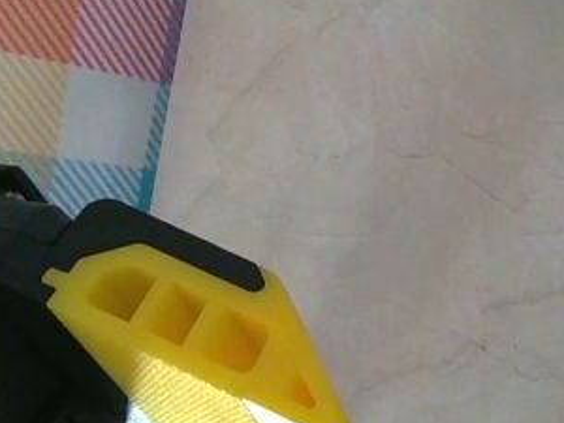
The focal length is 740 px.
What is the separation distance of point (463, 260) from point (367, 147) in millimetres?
105

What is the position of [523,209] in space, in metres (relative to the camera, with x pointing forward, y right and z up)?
(0.332, 0.111, 0.001)

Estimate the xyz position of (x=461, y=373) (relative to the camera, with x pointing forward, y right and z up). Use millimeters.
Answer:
(355, 89, -80)

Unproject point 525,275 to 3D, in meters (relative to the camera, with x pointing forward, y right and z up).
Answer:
(0.328, 0.111, -0.029)

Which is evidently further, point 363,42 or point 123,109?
point 123,109

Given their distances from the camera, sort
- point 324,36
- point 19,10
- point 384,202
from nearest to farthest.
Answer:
point 384,202
point 324,36
point 19,10

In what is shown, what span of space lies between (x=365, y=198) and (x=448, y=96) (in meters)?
0.08

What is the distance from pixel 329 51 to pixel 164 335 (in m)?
0.37

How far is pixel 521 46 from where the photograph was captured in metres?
0.34

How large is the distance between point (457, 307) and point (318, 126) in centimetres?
16.9

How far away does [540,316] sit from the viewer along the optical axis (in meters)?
0.32

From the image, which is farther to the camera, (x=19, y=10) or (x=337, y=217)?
(x=19, y=10)

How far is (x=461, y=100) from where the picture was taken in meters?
0.37

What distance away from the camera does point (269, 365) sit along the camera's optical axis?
0.423ft

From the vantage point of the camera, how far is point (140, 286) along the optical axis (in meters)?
0.14

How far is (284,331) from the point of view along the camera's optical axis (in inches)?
5.23

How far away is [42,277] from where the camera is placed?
139 millimetres

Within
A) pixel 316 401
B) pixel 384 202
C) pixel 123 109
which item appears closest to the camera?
pixel 316 401

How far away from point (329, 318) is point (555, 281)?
169mm

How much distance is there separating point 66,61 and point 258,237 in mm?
294

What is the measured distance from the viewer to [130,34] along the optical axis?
2.382 ft

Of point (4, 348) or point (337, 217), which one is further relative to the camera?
point (337, 217)

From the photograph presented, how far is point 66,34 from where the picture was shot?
2.288ft
